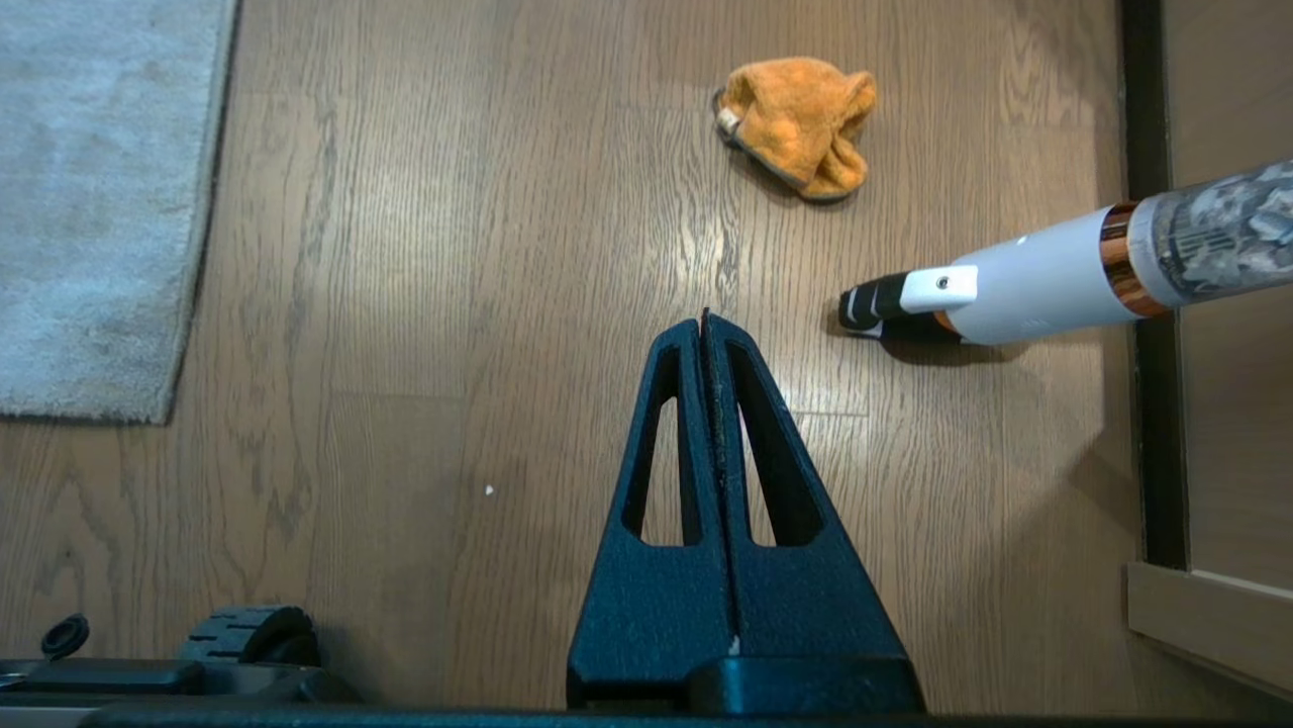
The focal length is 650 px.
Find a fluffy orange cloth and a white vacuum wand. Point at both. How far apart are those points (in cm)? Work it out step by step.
Fluffy orange cloth: pixel (792, 107), depth ≈ 59.2 cm
White vacuum wand: pixel (1178, 249), depth ≈ 37.6 cm
Gap in the image plane ≈ 24.6 cm
Depth gap = 59.2 - 37.6 = 21.6 cm
Straight-line distance = √(gap in the image plane² + depth gap²) = √(24.6² + 21.6²) = 32.7 cm
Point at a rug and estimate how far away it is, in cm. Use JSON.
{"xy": [114, 64], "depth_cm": 65.7}
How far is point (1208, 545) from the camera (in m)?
0.520
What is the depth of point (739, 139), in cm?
61.7
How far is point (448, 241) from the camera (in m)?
0.638
